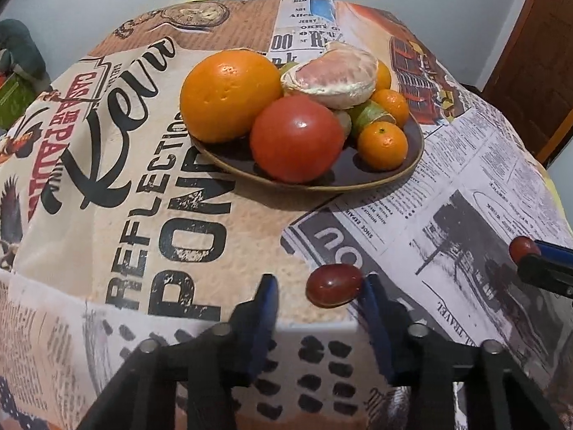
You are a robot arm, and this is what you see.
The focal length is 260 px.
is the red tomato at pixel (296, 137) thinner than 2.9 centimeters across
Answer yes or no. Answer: No.
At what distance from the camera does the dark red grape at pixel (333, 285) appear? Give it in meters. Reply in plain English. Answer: Seen from the camera, the dark red grape at pixel (333, 285) lies at a depth of 0.117 meters.
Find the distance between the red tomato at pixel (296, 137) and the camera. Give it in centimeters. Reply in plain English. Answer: In camera coordinates, the red tomato at pixel (296, 137) has a depth of 11.8 centimeters.
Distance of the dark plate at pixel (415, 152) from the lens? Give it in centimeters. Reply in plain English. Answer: The distance from the camera to the dark plate at pixel (415, 152) is 18.0 centimeters.
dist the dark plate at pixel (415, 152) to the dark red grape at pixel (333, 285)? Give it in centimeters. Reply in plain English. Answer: As the crow flies, the dark plate at pixel (415, 152) to the dark red grape at pixel (333, 285) is 12.1 centimeters.
